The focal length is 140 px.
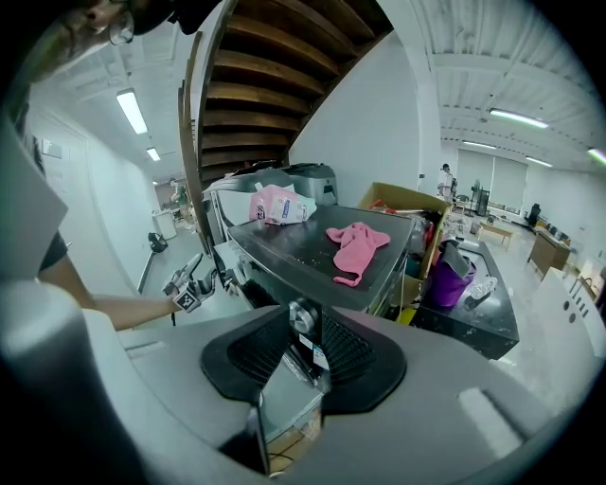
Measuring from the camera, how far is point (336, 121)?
125.8 cm

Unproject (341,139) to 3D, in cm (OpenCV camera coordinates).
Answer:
(39.6, -104.5, 132.9)

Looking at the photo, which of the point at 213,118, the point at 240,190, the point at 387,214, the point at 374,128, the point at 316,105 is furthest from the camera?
the point at 316,105

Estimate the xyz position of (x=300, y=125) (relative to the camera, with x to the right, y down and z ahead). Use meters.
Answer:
(-0.045, -1.403, 1.523)

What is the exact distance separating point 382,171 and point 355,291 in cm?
140.1

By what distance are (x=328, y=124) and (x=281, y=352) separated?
72.96 inches

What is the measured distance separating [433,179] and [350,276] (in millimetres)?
1792

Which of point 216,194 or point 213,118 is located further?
point 213,118

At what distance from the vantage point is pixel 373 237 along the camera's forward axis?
1.146 ft

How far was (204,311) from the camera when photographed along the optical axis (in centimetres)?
125.2

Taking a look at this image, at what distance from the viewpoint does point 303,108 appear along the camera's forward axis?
127.0cm

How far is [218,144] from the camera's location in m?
1.192

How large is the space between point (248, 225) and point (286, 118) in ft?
5.112

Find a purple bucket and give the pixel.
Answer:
(452, 278)

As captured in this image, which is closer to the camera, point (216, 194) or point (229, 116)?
point (216, 194)

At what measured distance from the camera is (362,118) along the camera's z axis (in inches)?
42.78

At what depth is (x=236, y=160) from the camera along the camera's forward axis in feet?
5.129

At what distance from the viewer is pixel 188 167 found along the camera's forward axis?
4.061 feet
